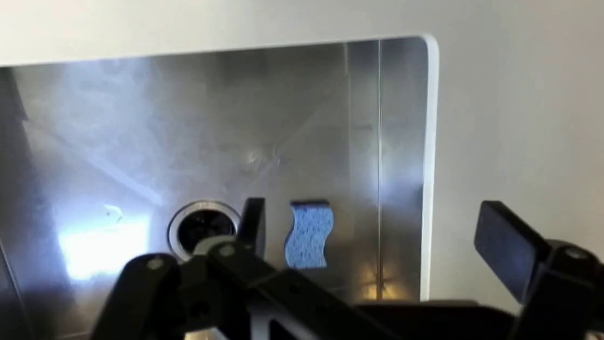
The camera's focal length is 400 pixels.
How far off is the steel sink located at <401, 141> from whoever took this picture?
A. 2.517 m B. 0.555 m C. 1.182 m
B

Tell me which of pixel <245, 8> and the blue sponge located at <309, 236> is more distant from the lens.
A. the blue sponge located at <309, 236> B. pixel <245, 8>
A

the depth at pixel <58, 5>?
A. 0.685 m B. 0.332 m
B

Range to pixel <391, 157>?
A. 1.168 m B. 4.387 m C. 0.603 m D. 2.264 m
C

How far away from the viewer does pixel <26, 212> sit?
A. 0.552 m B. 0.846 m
A

